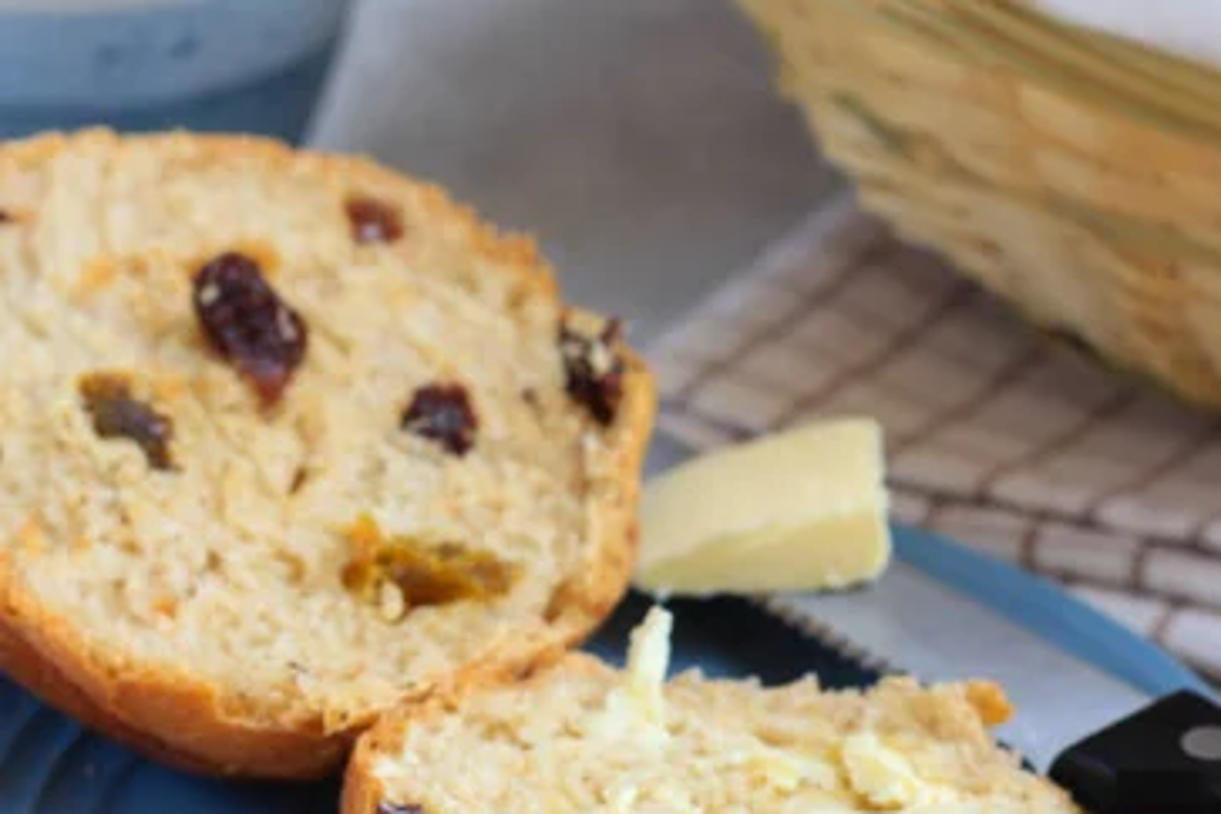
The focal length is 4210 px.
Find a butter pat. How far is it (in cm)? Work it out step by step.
Position in the image: (771, 516)
Endpoints: (640, 553), (882, 486)
Apparent size = √((882 − 640)² + (553 − 486)²) = 251 px
True size ≈ 2.8 cm
Depth = focal length × true size ÷ apparent size = 4210 × 2.8 ÷ 251 = 47.0 cm
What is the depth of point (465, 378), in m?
0.475
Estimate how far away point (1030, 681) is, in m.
0.458
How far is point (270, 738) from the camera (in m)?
0.427
